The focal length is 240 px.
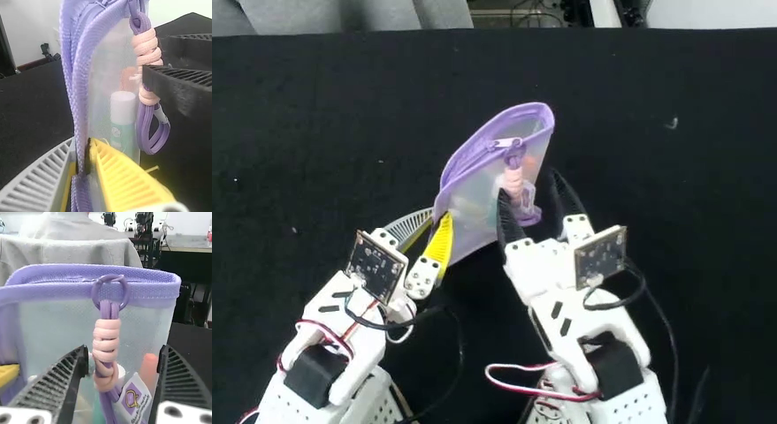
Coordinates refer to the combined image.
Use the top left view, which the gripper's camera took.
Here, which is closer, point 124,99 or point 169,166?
point 124,99

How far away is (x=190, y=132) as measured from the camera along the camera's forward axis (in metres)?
0.342

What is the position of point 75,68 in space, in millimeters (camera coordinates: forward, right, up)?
(109, -14, 17)

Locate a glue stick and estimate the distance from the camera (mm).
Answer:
(122, 117), 157 mm

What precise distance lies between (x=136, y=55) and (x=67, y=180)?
8.5cm

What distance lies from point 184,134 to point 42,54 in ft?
5.102

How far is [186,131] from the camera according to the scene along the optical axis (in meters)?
0.343

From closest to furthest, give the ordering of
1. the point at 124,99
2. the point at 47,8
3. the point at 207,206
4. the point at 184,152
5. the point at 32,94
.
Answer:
1. the point at 124,99
2. the point at 207,206
3. the point at 184,152
4. the point at 32,94
5. the point at 47,8

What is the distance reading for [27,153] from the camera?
0.323 m

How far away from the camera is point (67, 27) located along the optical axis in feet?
0.374

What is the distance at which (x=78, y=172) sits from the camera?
0.126 meters

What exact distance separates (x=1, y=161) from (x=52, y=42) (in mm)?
1518

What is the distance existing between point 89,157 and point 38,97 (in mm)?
317

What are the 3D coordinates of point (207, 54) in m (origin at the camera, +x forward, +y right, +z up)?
(0.172, 0.073, 0.037)

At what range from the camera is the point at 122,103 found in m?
0.153

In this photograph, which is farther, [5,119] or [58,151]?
[5,119]

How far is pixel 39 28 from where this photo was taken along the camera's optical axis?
5.301 ft

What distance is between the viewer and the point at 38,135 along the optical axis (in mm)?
348
